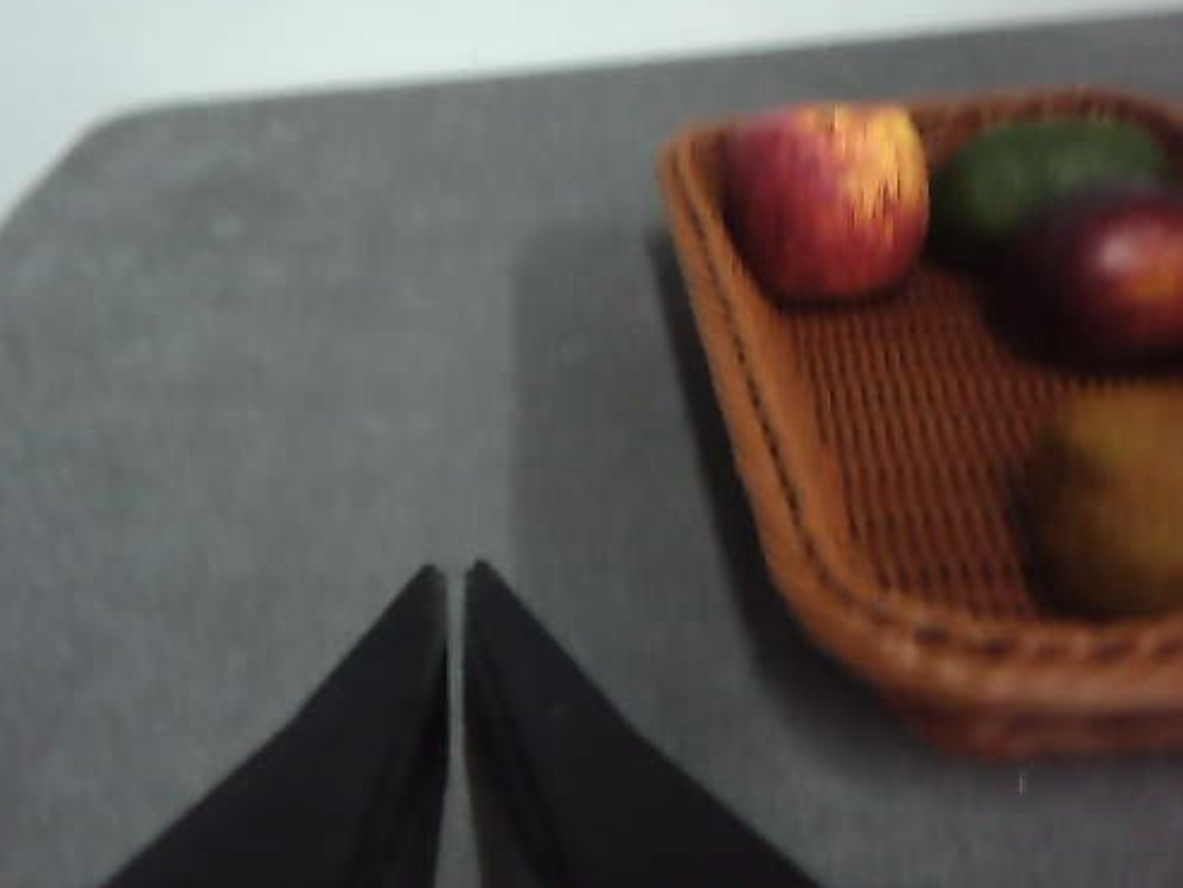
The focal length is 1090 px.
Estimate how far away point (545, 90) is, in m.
0.69
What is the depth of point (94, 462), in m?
0.39
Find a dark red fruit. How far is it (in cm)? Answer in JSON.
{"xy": [1119, 274], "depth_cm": 32.5}
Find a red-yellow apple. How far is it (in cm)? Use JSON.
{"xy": [831, 200], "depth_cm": 37.3}
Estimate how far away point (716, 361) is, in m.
0.30
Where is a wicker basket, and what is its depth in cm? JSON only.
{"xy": [800, 452], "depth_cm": 26.1}
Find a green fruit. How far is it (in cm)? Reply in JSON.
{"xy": [1037, 169], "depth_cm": 38.2}
